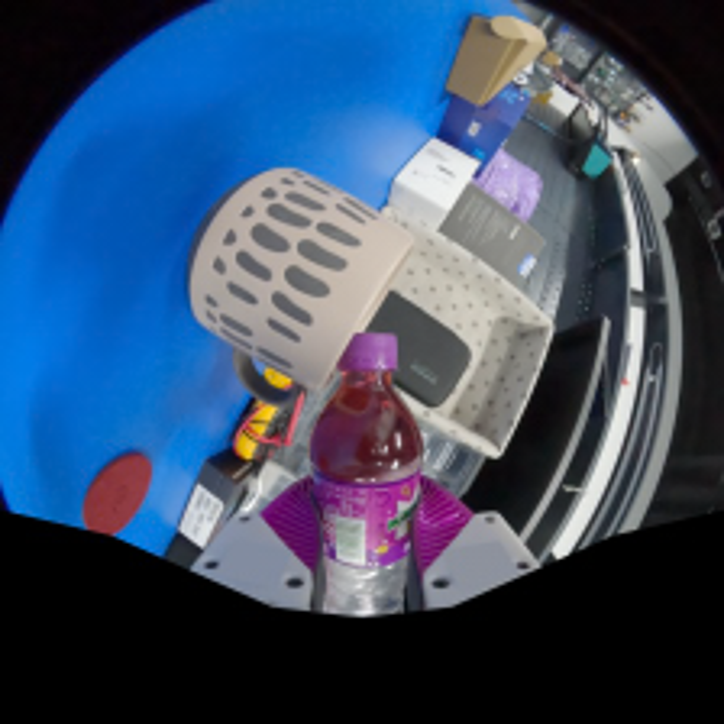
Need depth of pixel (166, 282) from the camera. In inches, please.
5.2
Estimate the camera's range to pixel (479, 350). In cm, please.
56.1
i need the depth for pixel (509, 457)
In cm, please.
59.3
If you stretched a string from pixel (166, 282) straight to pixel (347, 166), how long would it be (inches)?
8.8
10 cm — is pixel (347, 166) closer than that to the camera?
nope
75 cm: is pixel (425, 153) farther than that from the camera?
nope
